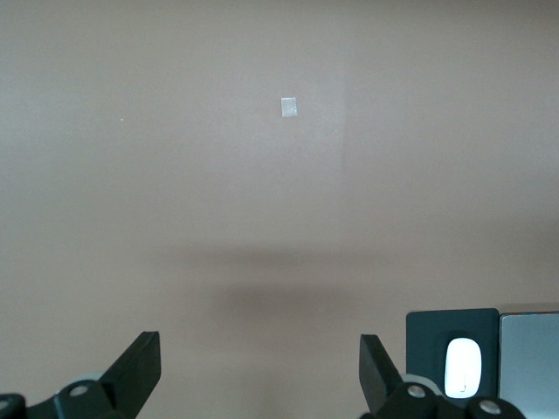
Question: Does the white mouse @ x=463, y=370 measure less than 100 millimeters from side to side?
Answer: yes

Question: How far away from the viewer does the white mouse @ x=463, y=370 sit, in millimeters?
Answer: Around 584 millimeters.

